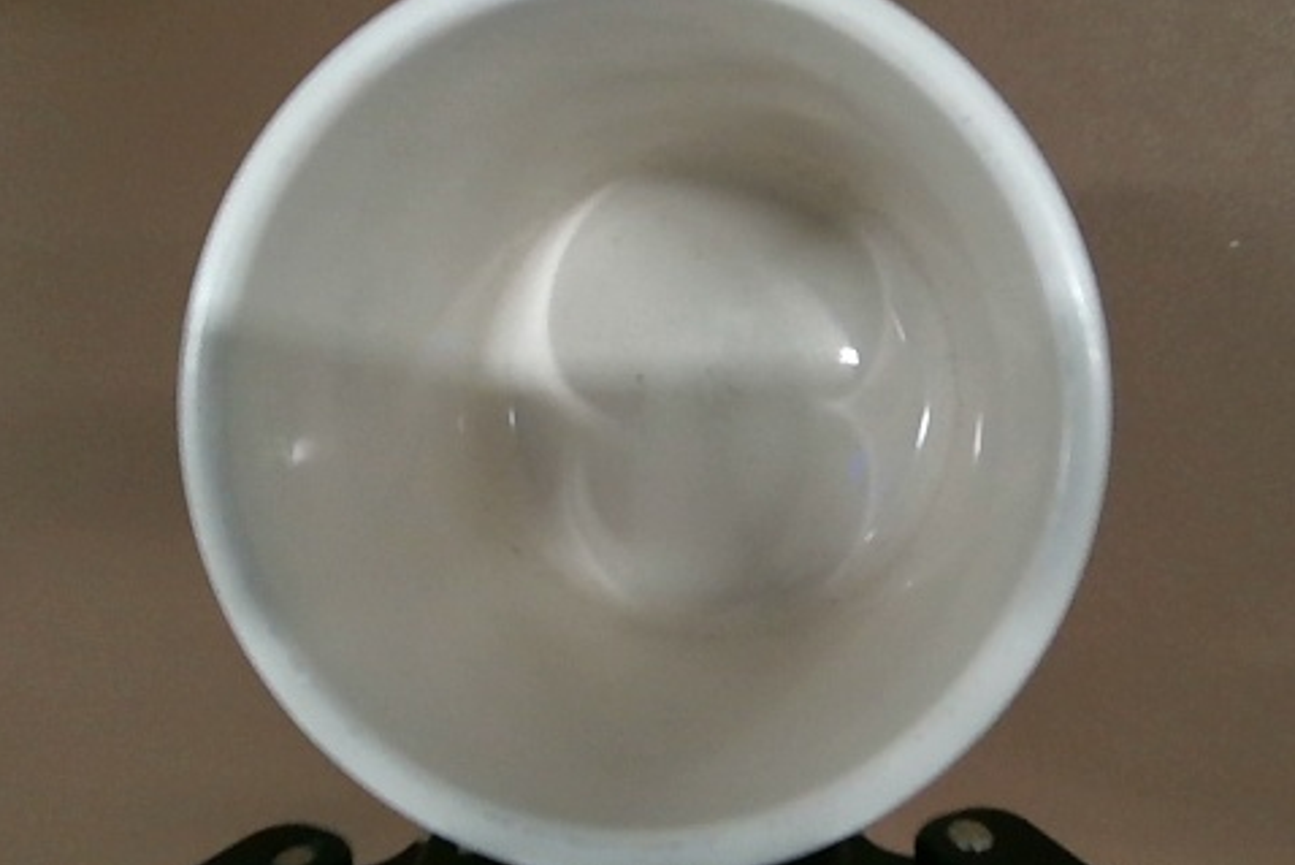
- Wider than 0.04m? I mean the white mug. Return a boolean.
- True
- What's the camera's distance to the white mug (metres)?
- 0.175m or so.
